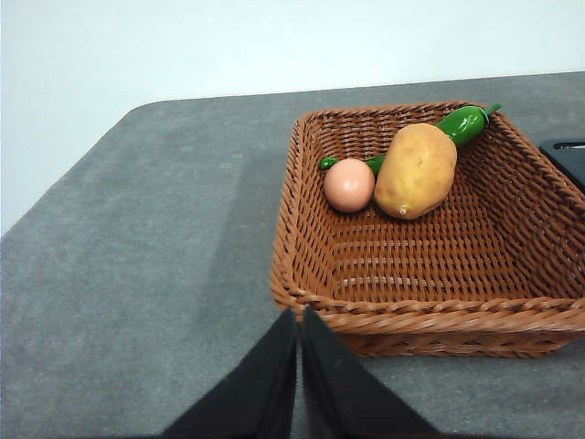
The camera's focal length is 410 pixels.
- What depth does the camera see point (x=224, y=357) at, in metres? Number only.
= 0.256
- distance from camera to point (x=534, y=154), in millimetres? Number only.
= 316
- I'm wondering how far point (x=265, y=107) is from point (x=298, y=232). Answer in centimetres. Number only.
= 43.9
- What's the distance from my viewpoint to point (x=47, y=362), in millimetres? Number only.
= 262
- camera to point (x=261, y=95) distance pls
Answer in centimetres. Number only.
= 70.8
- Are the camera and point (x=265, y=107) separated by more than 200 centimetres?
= No
